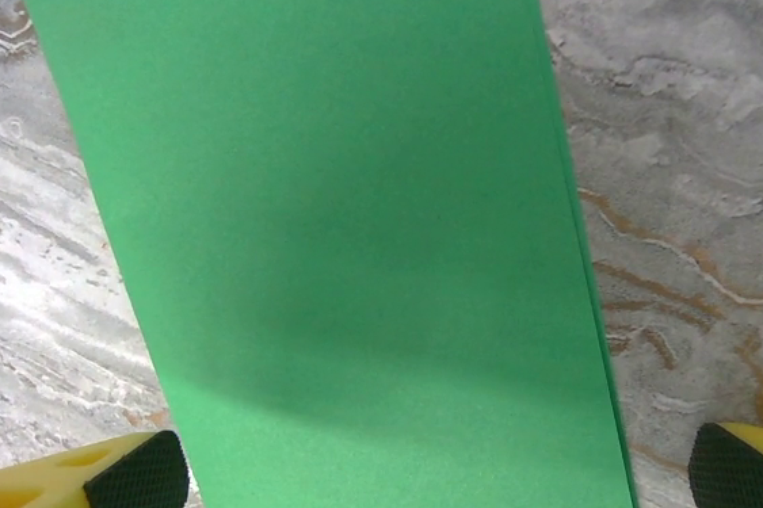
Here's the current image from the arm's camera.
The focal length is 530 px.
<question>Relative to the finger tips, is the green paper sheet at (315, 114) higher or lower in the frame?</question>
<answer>higher</answer>
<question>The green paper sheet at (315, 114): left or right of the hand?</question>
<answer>left</answer>
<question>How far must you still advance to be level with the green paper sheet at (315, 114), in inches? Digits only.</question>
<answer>1</answer>
